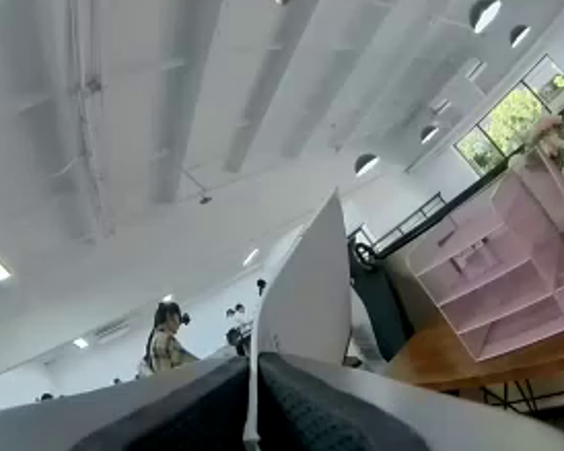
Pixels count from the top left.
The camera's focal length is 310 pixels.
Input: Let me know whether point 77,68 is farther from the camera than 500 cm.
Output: no
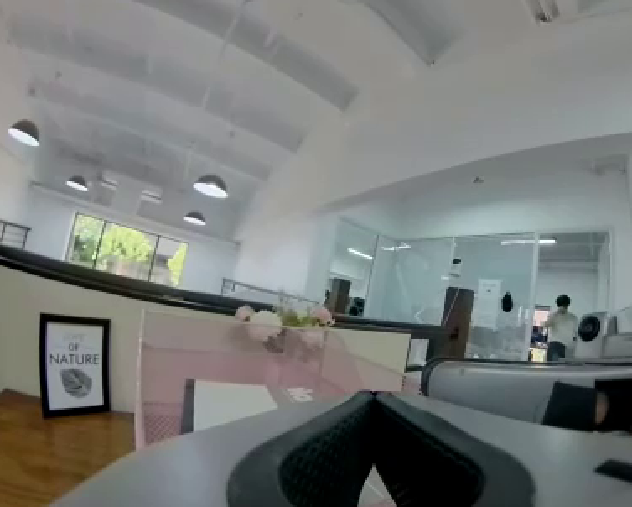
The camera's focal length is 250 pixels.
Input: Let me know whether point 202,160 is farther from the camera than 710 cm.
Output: no
